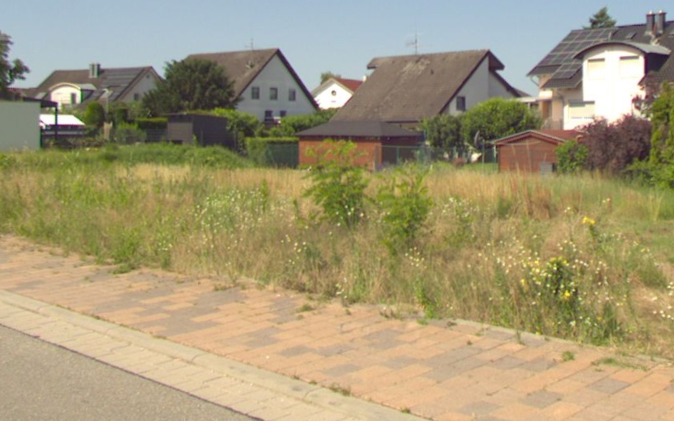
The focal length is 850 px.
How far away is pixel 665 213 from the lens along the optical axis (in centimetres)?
2402

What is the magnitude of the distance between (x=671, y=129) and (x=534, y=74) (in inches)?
1210

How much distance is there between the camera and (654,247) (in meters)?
17.7

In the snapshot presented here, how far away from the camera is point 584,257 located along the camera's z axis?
15.6 metres

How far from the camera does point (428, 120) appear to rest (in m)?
66.4

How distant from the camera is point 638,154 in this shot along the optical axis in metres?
35.2

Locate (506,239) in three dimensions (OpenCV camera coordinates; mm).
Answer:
(1839, 291, 9235)

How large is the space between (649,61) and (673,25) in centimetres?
654

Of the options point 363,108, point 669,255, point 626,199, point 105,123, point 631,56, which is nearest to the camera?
point 669,255

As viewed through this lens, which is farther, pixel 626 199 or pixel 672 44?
pixel 672 44

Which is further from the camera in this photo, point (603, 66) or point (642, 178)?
point (603, 66)

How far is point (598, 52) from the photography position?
2232 inches

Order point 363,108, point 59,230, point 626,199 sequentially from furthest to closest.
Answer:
point 363,108, point 626,199, point 59,230

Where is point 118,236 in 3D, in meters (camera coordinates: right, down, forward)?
(-2.58, 0.27, 10.35)

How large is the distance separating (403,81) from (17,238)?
213 ft

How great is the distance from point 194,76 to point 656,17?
122 ft

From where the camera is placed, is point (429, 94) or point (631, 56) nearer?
point (631, 56)

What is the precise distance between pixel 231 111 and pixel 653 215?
54533 millimetres

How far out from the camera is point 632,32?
200 feet

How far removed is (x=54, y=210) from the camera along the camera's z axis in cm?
1199

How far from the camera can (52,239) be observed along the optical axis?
9.85 m

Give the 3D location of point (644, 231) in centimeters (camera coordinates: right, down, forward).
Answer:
(716, 46, 1967)

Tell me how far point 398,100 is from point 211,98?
1604cm
